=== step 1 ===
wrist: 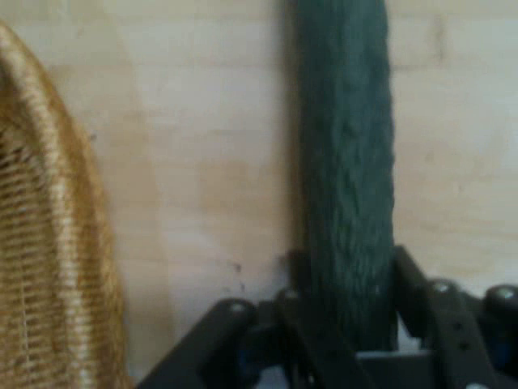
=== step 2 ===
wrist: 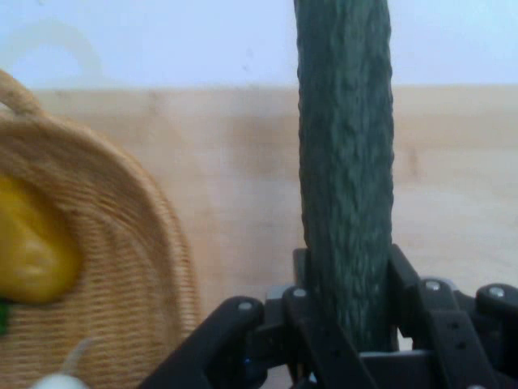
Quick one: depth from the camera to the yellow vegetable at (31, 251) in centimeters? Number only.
30.4

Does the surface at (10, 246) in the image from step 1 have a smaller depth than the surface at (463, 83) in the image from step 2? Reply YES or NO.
YES

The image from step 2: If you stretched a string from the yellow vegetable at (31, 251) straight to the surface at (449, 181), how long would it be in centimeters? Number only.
26.5

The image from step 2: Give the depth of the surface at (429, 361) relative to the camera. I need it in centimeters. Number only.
10.9

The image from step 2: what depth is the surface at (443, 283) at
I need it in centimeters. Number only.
13.9

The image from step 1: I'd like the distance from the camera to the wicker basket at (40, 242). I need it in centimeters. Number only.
22.3

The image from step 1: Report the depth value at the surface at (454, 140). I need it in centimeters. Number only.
20.9

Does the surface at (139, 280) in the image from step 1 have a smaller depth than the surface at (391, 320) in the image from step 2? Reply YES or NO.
NO

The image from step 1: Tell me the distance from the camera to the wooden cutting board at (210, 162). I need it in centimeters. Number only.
22.4

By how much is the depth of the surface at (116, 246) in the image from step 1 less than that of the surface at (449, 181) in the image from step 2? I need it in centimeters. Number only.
9.3

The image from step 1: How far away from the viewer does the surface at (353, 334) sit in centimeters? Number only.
15.4

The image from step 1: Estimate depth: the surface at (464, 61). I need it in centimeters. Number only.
21.4

